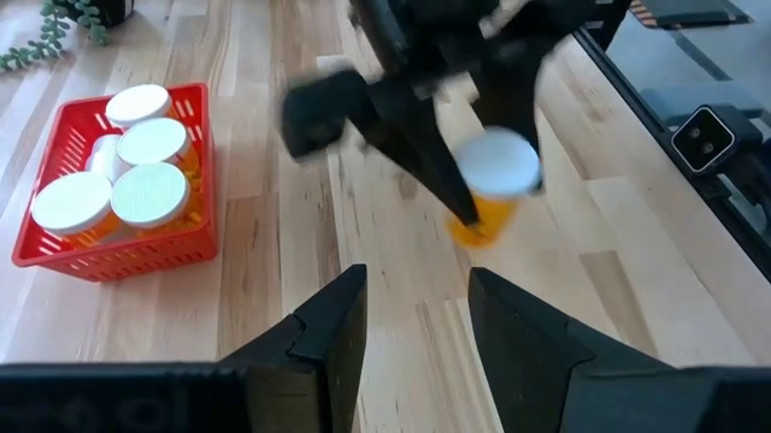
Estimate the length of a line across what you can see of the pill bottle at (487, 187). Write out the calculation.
True span ≈ 3.9 cm
Opposite edges: (458, 166), (516, 209)
Apparent span = sqrt((516 - 458)^2 + (209 - 166)^2) = 72 px
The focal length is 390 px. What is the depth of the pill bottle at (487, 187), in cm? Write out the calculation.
Distance = focal length * true span / apparent span = 390 * 3.9 / 72 = 21.1 cm
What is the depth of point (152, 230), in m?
0.247
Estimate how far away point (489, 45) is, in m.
0.213
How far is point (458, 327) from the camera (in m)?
0.267
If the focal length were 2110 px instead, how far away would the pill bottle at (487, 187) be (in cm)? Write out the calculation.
Distance = focal length * true span / apparent span = 2110 * 3.9 / 72 = 114.3 cm
